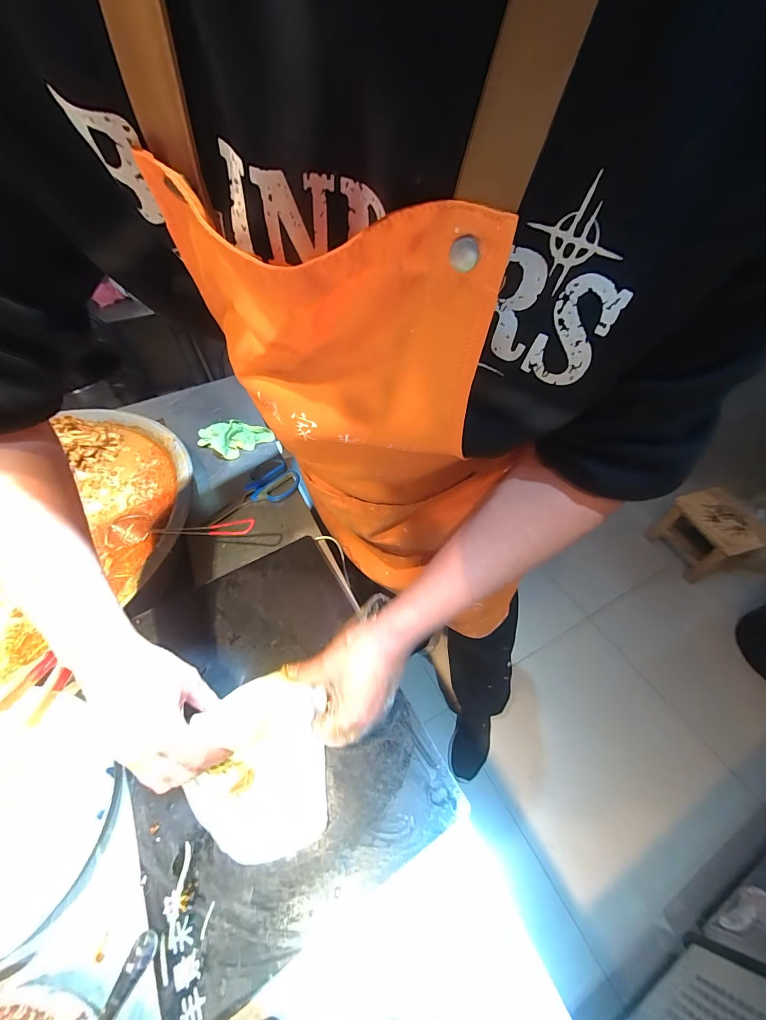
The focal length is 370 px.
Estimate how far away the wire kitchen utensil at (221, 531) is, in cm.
54.7
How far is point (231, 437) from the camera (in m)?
0.732
